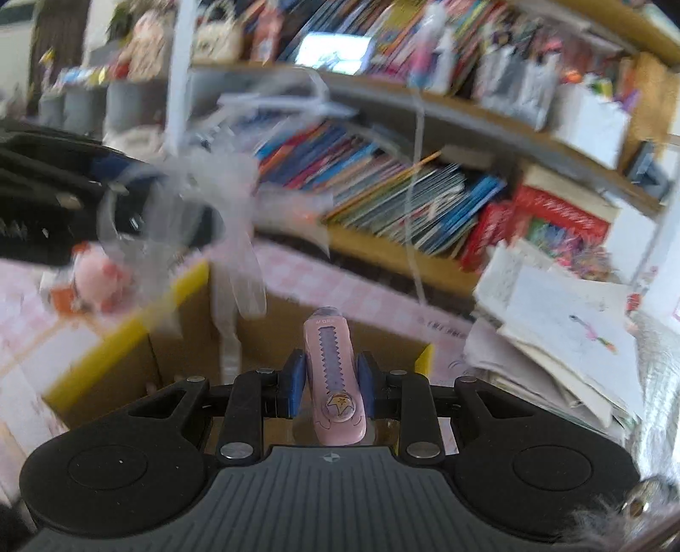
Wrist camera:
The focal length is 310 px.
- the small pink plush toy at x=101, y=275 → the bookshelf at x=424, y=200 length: 531 mm.
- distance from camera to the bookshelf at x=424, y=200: 541 mm.
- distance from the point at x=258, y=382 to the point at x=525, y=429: 73 mm.
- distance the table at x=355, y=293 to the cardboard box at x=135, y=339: 355 mm.
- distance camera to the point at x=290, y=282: 513 mm.
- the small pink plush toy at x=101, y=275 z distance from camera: 342 mm.
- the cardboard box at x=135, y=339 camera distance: 233 mm.
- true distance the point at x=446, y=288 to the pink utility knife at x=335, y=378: 460 mm.
